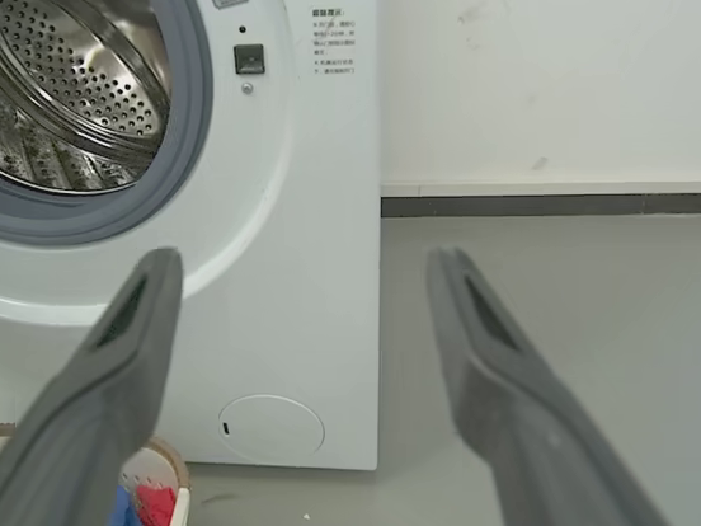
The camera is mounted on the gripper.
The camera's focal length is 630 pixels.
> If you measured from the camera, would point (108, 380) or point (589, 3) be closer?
point (108, 380)
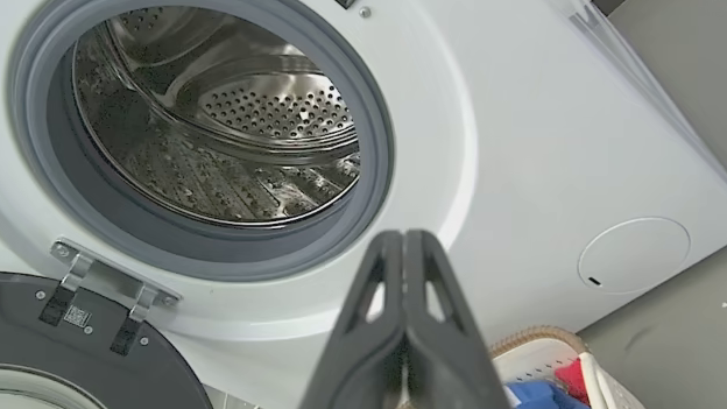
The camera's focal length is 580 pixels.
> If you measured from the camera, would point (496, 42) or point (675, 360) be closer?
point (496, 42)
